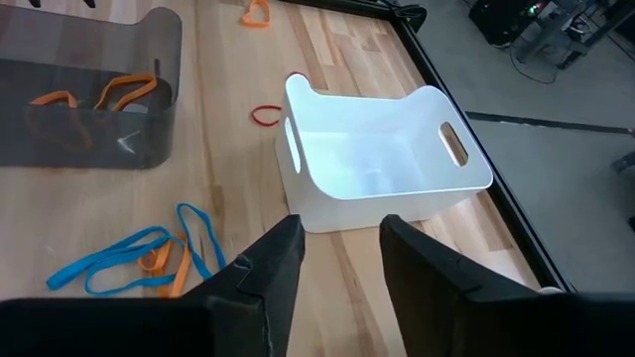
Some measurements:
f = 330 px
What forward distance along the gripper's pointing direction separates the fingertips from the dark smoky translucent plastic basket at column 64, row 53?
24.5 cm ahead.
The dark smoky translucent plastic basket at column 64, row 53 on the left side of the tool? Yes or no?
Yes
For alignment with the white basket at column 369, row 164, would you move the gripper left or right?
I'm going with right.
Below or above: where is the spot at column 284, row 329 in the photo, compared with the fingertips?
In the photo, the spot at column 284, row 329 is below the fingertips.
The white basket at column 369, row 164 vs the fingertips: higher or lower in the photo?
In the photo, the white basket at column 369, row 164 appears higher than the fingertips.
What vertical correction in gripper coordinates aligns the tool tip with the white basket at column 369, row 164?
In the gripper's frame, the vertical correction needed to align with the white basket at column 369, row 164 is 6.4 cm down.
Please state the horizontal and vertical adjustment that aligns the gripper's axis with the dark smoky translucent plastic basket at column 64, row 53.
Move the gripper 26.1 cm left and 5.9 cm up.
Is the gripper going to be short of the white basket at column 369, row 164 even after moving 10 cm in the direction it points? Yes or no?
Yes
